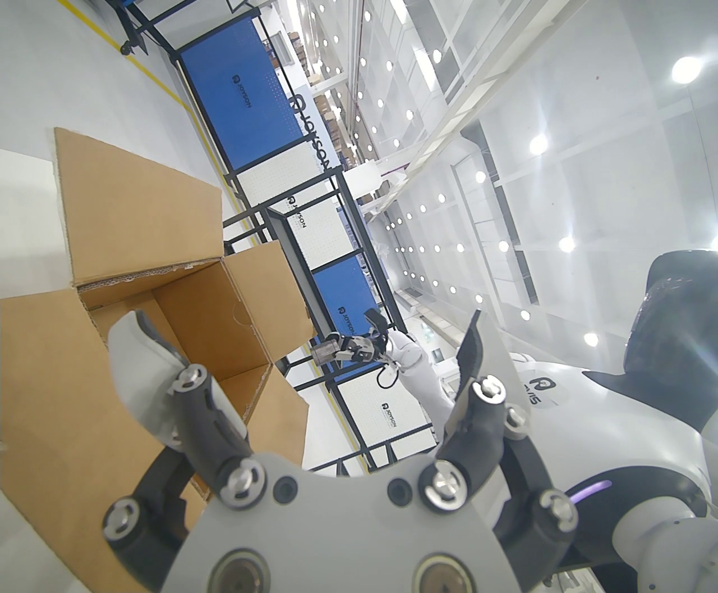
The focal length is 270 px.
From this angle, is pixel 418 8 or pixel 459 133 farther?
pixel 459 133

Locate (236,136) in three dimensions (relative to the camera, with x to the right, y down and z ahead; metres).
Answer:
(-1.212, -1.872, 2.975)

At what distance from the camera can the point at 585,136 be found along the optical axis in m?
3.414

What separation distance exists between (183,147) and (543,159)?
4883mm

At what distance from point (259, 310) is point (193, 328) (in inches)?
5.25

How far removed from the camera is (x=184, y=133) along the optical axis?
2451 mm

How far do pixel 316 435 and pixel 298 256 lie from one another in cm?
202.2

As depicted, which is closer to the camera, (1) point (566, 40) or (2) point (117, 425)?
(2) point (117, 425)

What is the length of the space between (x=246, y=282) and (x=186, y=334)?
0.160m

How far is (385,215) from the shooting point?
6385 mm

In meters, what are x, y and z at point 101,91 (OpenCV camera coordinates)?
(-1.469, -1.271, 1.472)

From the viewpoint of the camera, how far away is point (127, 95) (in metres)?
1.728

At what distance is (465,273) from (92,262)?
658.9 centimetres

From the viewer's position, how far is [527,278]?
4.992m

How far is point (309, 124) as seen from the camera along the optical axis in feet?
10.008

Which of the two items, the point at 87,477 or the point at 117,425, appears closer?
the point at 87,477

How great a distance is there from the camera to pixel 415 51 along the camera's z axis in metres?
4.189

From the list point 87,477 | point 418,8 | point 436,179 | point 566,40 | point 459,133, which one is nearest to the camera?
point 87,477

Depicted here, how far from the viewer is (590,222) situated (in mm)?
3769

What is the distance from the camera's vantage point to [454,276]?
6315 mm

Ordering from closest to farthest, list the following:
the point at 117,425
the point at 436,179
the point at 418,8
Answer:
the point at 117,425
the point at 418,8
the point at 436,179

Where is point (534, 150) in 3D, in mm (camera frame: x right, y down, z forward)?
(3003, -2372, 4038)

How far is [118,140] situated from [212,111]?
1835mm
